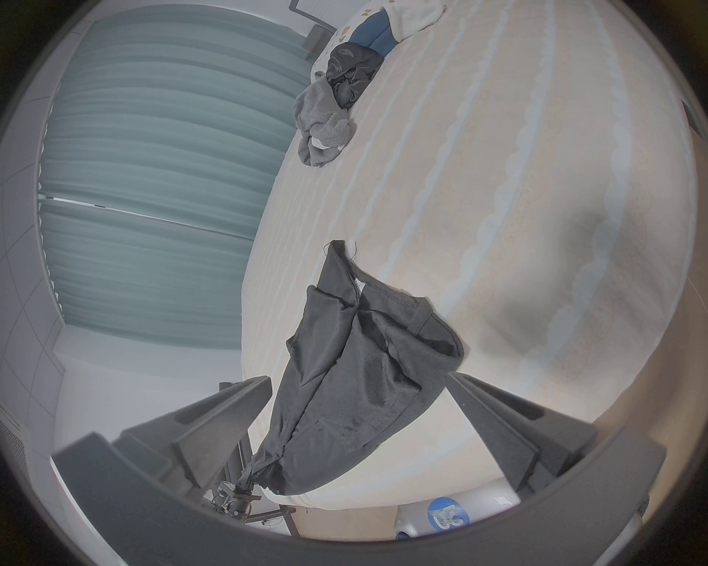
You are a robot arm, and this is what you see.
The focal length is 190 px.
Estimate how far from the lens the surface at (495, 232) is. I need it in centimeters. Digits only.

11.5

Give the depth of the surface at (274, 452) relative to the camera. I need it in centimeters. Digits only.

35.8

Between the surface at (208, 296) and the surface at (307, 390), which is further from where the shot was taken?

surface at (208, 296)

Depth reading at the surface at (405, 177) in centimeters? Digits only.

19.5

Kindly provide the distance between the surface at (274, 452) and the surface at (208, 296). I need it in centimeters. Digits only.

186.2

